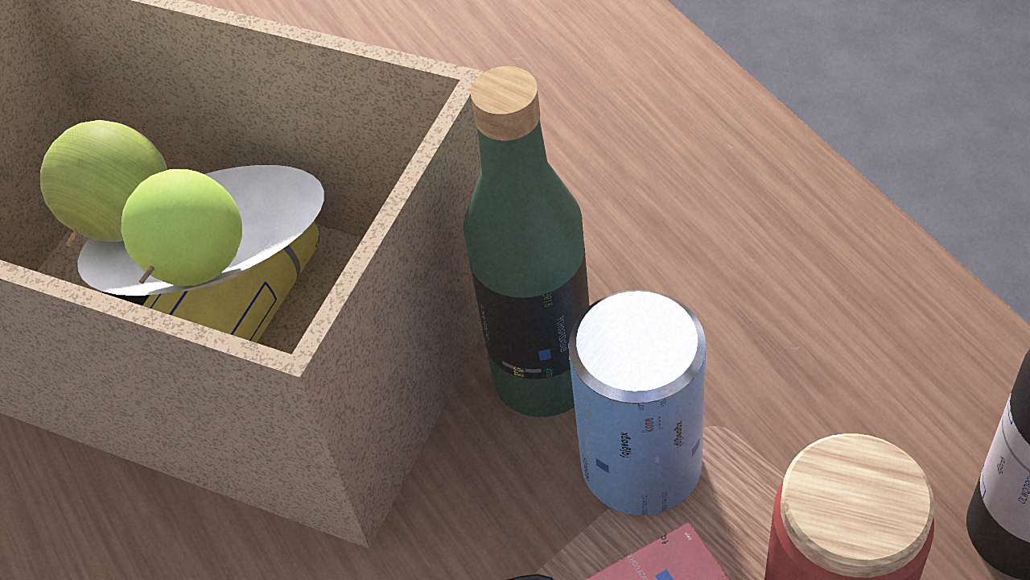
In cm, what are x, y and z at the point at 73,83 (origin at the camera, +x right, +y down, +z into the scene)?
(-27.8, -13.0, 85.0)

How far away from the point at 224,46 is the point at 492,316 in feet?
0.72

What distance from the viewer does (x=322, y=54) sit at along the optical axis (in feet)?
2.38

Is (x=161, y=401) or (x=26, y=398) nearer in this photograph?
(x=161, y=401)

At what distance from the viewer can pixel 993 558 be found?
2.248 ft

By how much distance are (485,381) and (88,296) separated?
0.24 meters

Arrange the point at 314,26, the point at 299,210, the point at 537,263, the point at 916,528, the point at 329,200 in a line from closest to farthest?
the point at 916,528 < the point at 537,263 < the point at 299,210 < the point at 329,200 < the point at 314,26

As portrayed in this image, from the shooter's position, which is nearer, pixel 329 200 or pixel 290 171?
pixel 290 171

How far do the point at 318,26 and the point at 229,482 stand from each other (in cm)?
38.8

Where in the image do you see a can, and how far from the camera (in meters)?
(639,399), 0.630 meters

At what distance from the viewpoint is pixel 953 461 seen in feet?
2.39

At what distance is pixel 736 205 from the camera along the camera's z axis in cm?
84.9

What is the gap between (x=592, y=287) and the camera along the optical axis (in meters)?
0.82

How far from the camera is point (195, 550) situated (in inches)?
29.10

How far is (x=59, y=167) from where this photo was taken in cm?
71.9

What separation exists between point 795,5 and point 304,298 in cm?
149.7

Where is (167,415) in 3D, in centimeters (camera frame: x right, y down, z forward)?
(-17.9, 6.5, 69.6)

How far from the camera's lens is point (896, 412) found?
750mm
